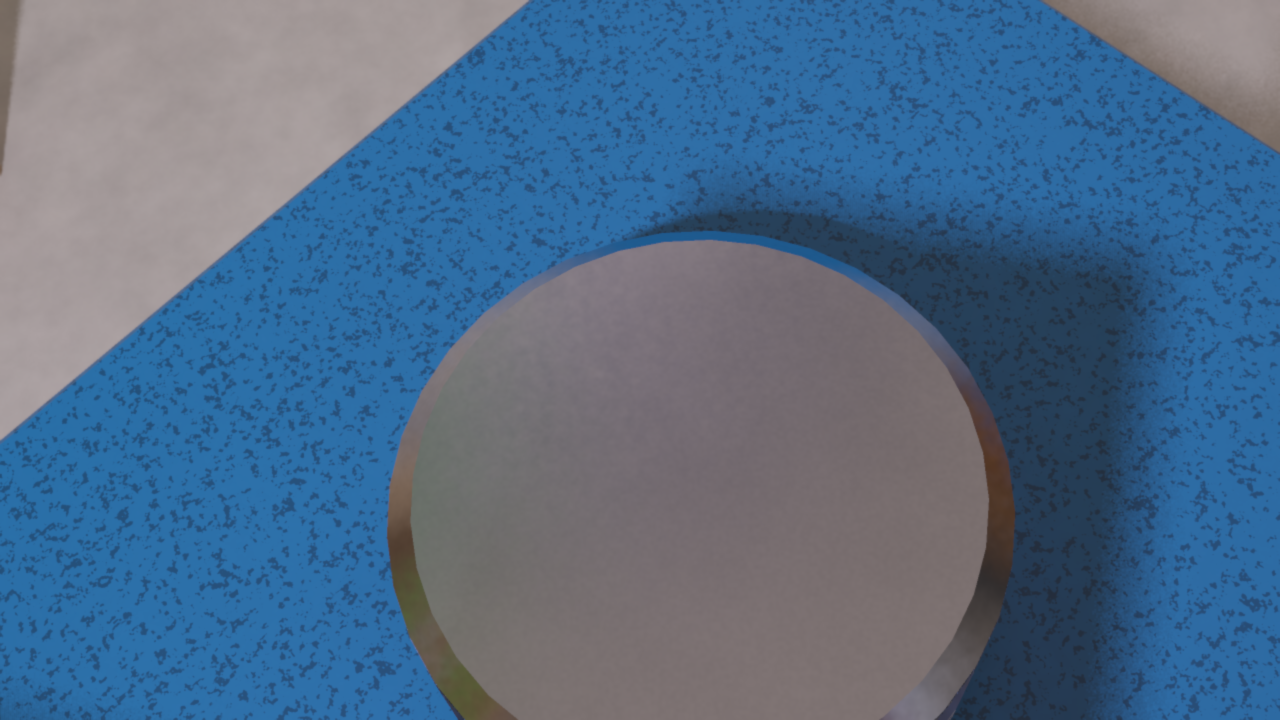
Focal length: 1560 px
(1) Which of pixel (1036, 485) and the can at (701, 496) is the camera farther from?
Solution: Pixel (1036, 485) is more distant.
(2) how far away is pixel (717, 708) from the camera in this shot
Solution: 0.194 m.
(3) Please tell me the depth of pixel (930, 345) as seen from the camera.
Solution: That's 0.216 m.
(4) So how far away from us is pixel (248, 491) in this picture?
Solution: Somewhere near 0.250 m.
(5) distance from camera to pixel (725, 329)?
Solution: Pixel (725, 329) sits about 0.219 m away.
